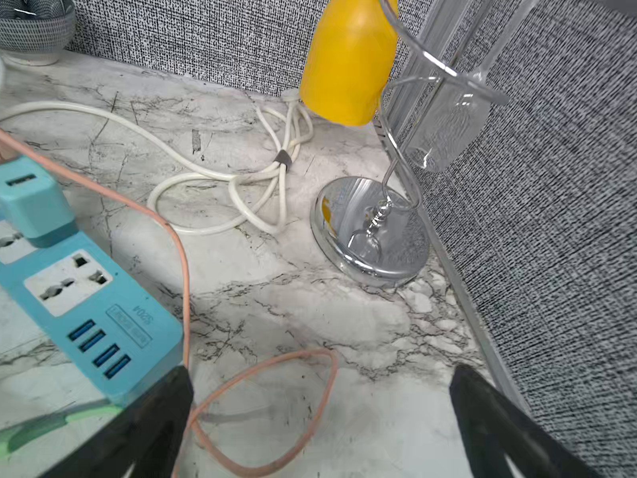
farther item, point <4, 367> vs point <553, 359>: Point <553, 359>
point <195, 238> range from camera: 25 centimeters
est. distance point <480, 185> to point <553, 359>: 20 centimeters
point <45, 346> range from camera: 18 centimeters
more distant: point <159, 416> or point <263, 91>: Point <263, 91>
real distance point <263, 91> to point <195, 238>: 30 centimeters
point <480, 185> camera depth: 36 centimeters
